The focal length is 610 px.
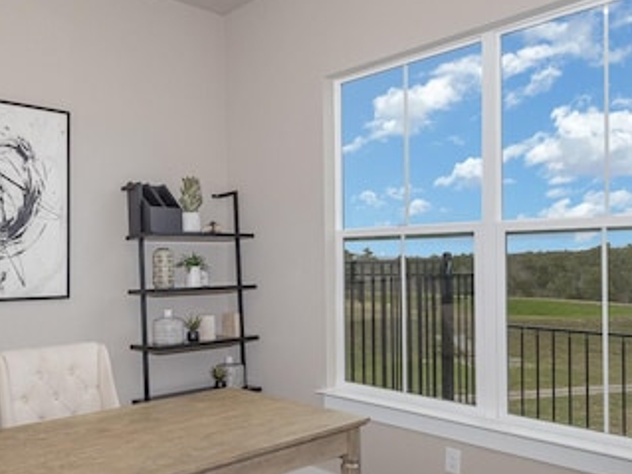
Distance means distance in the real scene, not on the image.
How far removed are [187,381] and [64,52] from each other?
6.63 ft

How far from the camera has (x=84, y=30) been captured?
322cm

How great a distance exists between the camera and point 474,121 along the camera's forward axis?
9.74 feet

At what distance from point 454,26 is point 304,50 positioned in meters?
0.91

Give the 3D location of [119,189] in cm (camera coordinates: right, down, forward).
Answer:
(-112, -27, 334)

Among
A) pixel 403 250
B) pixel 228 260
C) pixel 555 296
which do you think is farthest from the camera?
pixel 228 260

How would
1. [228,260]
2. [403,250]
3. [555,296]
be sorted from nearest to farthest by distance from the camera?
[555,296] < [403,250] < [228,260]

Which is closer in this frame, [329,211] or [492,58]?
[492,58]

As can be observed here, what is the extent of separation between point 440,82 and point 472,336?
3.95 ft

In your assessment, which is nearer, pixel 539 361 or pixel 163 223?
pixel 539 361

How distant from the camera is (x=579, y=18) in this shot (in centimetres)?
270

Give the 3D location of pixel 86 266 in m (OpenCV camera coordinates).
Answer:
(-1.26, 0.16, 3.16)

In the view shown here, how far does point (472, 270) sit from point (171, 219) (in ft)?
5.12

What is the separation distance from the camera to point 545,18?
2.75 metres

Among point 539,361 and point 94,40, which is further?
point 94,40

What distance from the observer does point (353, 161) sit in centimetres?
343

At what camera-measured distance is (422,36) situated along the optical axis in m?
3.02

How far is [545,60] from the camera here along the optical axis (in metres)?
2.78

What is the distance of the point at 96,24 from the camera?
3.28 m

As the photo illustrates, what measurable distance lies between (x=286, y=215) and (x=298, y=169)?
0.89 feet

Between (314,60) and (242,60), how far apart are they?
627 millimetres

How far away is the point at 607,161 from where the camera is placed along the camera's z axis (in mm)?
2600

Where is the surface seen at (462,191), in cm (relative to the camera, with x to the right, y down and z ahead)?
(65, -20, 300)
